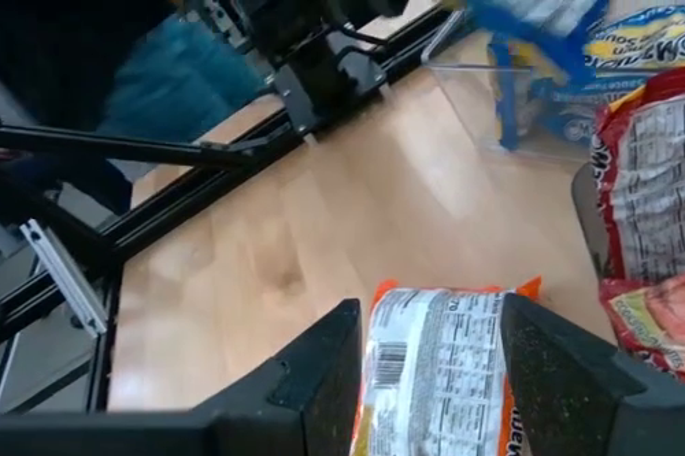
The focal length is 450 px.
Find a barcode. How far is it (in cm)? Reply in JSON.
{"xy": [392, 349], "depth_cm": 28.7}
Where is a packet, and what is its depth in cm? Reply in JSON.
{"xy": [437, 442], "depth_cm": 24.9}
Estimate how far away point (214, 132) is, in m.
0.67
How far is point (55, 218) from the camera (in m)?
0.50
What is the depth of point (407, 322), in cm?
29.4
